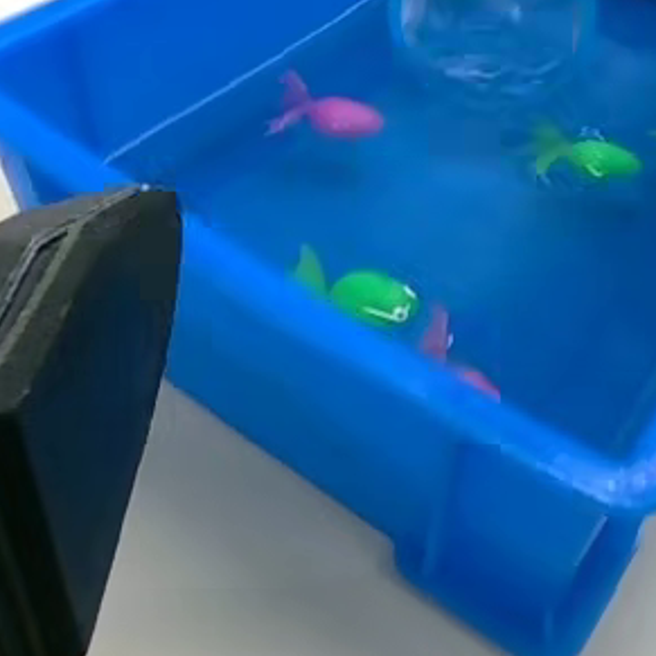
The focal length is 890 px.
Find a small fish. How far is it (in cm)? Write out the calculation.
Pixel: (346, 118)
Edge pixels: (284, 102), (374, 108)
Size in the image = sqrt((374 - 284)**2 + (108 - 102)**2) = 90 px
Actual size ~ 3.0 cm
Distance from the camera = focal length * actual size / size in the image = 890 * 3.0 / 90 = 29.7 cm
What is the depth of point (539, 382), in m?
0.23
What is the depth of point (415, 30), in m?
0.31
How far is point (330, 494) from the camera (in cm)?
21.7
